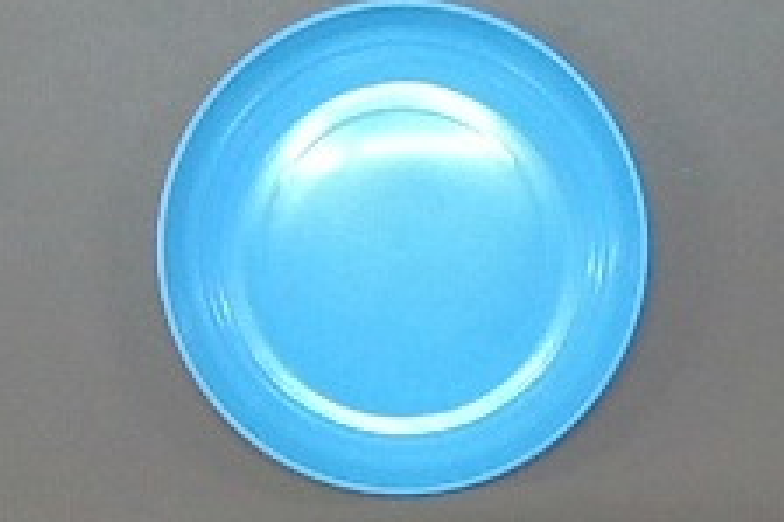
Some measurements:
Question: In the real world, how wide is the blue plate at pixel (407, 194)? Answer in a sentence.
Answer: The blue plate at pixel (407, 194) measures 0.196 metres across.

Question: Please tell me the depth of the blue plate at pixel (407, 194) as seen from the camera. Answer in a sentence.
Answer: Measured from the camera, the blue plate at pixel (407, 194) is 0.559 metres away.

